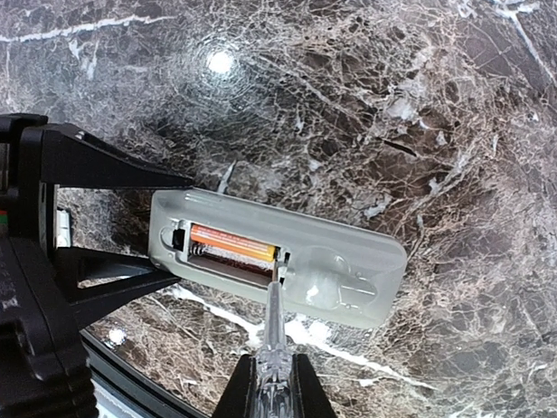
Depth comparison between the spot at pixel (193,347) and the spot at pixel (281,170): which is farther?
=> the spot at pixel (193,347)
Estimate the real-world distance between the spot at pixel (193,347) and the spot at pixel (354,222). (Unit: inches) Round it.
=> 5 in
Give me the depth of the spot at pixel (354,222). (Unit: inches) Round it.
=> 6 in
More than 7 in between the camera and the spot at pixel (105,290)?
=> no
